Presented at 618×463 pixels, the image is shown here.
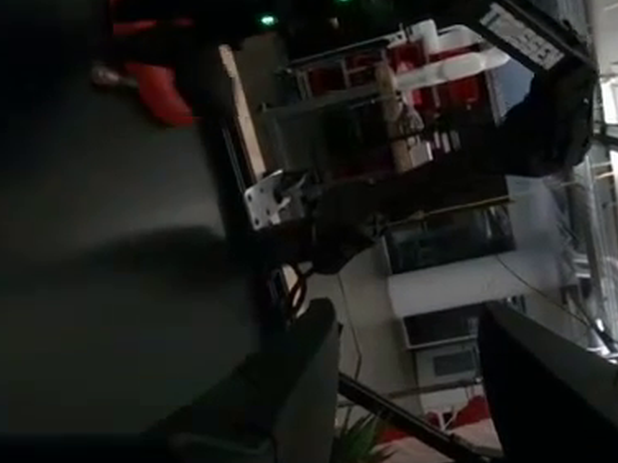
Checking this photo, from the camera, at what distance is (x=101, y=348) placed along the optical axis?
375 mm

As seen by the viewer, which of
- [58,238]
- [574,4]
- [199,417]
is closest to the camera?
[199,417]

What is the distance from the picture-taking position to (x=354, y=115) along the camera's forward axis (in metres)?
3.637

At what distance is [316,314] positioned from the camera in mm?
98

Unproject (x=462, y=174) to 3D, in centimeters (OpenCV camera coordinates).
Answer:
(16.4, -6.0, 55.7)

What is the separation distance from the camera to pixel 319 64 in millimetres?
3868

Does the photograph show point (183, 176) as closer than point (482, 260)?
Yes

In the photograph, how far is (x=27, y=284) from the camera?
1.065 ft

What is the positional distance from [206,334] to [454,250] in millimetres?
4723

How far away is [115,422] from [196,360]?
0.414ft

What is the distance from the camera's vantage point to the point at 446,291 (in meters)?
5.111

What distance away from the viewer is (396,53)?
265.7 centimetres

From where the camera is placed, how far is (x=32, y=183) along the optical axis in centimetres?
34.8

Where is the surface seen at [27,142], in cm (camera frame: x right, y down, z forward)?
(-17.7, -5.7, 35.1)

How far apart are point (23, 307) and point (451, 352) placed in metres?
5.415

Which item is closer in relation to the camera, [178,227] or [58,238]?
[58,238]

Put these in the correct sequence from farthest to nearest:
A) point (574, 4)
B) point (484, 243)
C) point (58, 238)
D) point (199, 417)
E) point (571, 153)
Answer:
point (484, 243) > point (574, 4) > point (571, 153) > point (58, 238) > point (199, 417)

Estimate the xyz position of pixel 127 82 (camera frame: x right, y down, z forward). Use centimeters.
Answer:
(-15.8, -13.0, 48.0)

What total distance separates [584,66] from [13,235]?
1.462 feet

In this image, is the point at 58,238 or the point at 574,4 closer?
the point at 58,238

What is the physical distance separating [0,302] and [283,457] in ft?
0.964

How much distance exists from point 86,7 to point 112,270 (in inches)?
8.59

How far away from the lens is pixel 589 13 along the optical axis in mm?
3941
